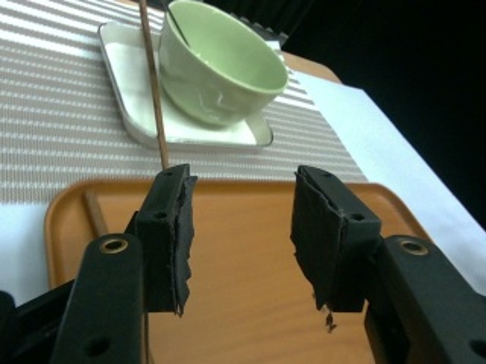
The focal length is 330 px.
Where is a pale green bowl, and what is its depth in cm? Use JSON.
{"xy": [220, 84], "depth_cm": 24.4}
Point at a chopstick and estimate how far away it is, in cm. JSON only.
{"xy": [149, 41], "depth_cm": 30.5}
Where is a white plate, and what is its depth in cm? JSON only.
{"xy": [192, 134], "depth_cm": 28.7}
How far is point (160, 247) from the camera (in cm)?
7.7
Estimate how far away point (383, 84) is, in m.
1.316
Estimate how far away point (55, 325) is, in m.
0.066
